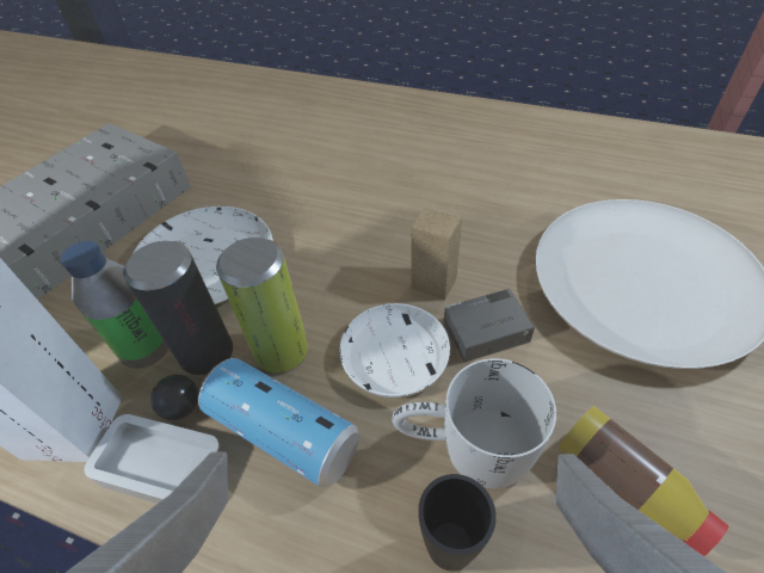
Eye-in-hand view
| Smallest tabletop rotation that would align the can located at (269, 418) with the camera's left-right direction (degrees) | 32 |
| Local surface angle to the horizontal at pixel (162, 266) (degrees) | 0 |
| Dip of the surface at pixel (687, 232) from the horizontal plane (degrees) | 28 |
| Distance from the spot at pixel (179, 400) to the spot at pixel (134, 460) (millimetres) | 61 |
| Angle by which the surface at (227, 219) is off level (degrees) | 31 |
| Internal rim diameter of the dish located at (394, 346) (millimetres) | 100 |
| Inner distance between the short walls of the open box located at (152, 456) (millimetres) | 85 |
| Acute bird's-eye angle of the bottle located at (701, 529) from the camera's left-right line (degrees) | 49 |
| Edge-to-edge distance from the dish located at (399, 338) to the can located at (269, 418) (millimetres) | 39 |
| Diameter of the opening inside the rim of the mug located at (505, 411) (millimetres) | 76 |
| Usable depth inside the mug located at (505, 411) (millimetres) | 72 |
